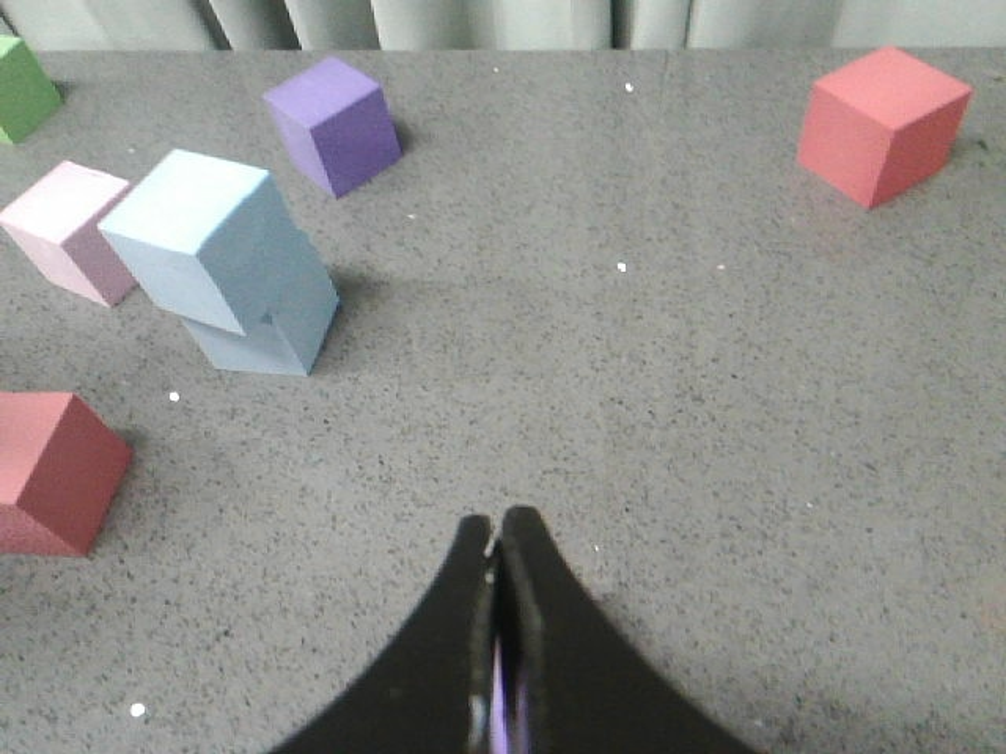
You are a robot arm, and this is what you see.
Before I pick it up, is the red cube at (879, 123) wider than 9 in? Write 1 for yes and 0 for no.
0
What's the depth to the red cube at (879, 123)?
0.433 m
